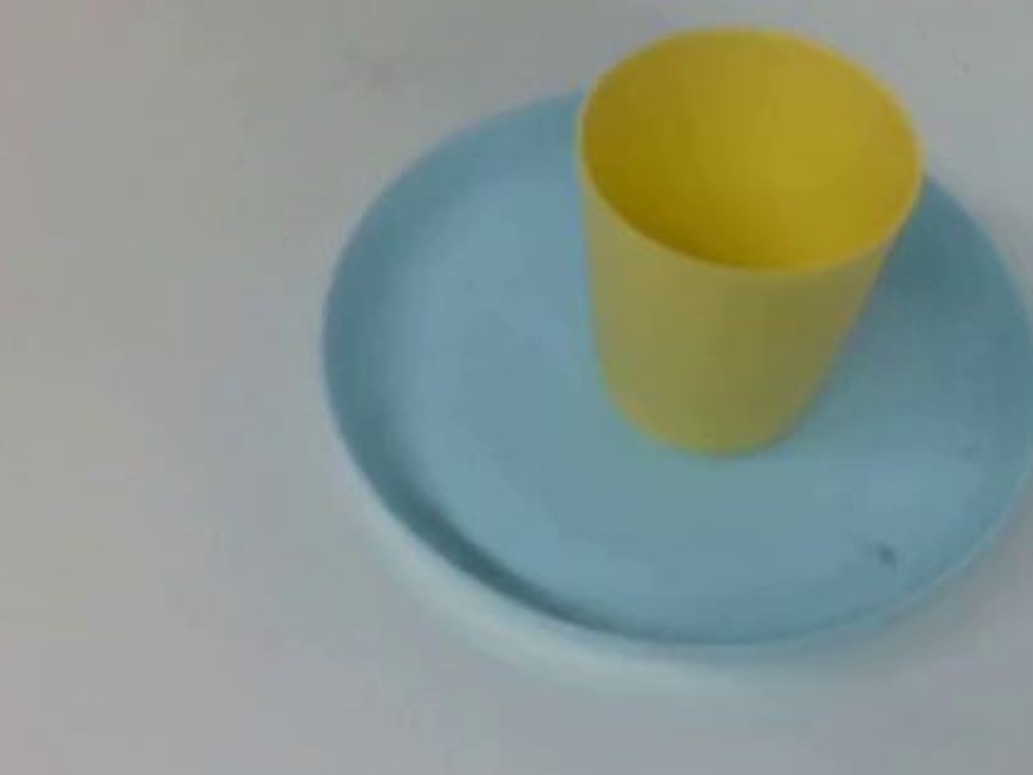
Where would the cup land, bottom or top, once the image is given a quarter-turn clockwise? Bottom.
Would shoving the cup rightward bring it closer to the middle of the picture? No.
